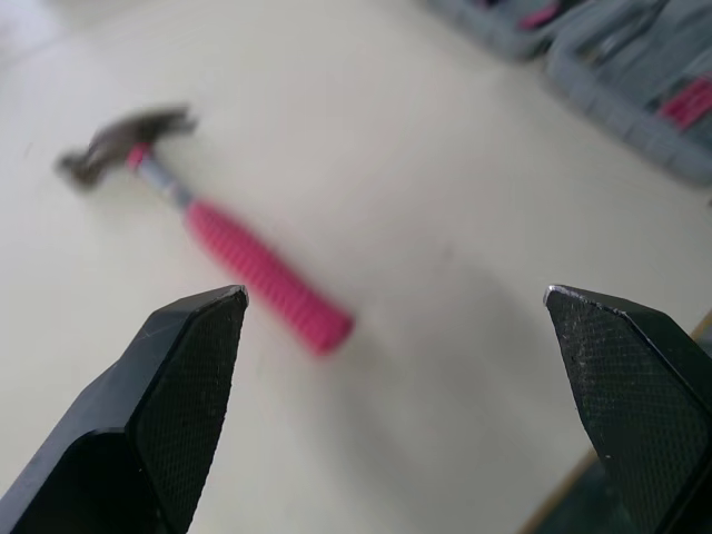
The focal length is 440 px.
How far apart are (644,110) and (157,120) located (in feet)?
0.906

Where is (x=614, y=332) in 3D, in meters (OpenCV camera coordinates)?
(0.045, 0.011, 0.076)

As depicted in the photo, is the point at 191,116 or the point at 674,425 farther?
the point at 191,116

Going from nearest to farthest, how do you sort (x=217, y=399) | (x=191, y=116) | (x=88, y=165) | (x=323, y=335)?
(x=217, y=399), (x=323, y=335), (x=88, y=165), (x=191, y=116)

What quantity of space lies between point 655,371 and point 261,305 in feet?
0.517

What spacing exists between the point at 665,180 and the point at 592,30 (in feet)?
0.338

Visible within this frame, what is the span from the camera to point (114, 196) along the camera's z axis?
9.01 inches

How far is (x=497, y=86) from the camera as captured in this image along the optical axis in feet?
0.865

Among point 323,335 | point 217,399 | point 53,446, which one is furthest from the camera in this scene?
point 323,335

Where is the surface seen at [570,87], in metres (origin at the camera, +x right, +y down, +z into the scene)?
(0.121, -0.102, 0.246)

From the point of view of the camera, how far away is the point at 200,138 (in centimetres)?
24.6

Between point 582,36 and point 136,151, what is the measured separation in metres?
0.265

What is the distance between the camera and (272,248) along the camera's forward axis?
212 millimetres

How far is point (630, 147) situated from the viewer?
0.804 feet

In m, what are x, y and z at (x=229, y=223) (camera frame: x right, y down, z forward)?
(-0.061, -0.021, 0.209)

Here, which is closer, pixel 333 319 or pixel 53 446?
pixel 53 446

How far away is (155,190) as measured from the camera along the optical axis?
0.753 ft

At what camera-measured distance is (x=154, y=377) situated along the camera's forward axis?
0.199ft

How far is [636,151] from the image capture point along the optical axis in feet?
0.800

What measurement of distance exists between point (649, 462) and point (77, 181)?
26.2cm

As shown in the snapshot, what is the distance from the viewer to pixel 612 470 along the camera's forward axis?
0.075 meters

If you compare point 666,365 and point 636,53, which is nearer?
point 666,365
